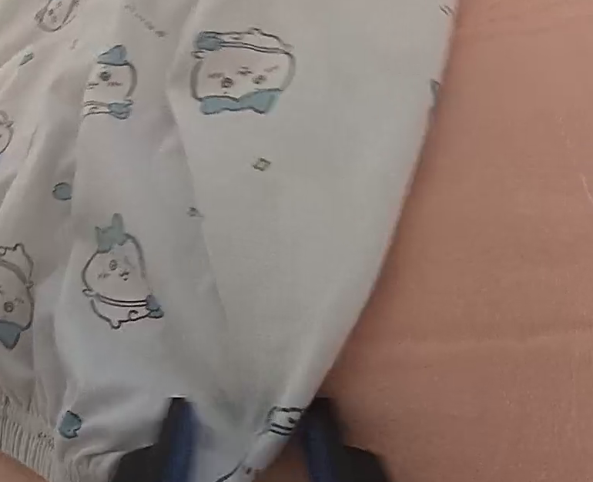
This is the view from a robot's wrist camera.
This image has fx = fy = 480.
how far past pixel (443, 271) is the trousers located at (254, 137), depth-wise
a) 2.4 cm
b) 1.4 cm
a
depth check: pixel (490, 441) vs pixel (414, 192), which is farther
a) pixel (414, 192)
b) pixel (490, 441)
a
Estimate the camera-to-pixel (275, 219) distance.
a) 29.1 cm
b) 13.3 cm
b
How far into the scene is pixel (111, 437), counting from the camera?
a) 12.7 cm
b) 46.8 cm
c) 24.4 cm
a
